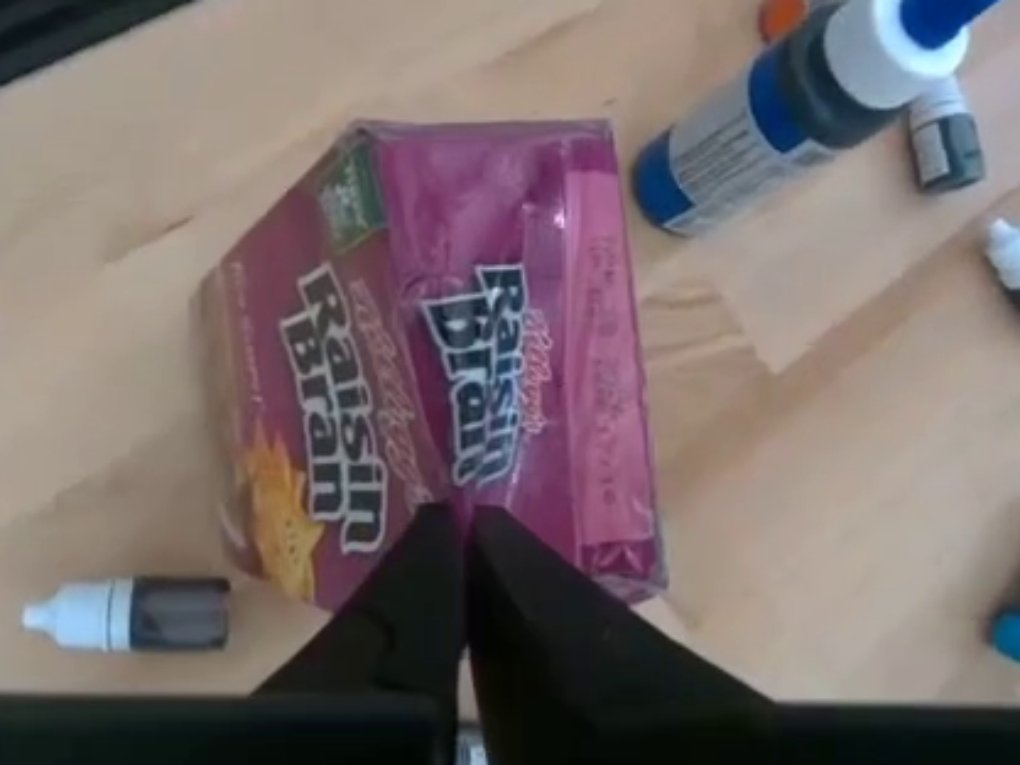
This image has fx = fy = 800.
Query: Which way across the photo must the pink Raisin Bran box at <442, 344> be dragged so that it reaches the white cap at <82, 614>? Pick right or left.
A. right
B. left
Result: B. left
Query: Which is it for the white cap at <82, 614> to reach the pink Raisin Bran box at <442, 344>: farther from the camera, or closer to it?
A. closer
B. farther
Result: A. closer
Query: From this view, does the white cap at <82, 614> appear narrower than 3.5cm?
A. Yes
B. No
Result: A. Yes
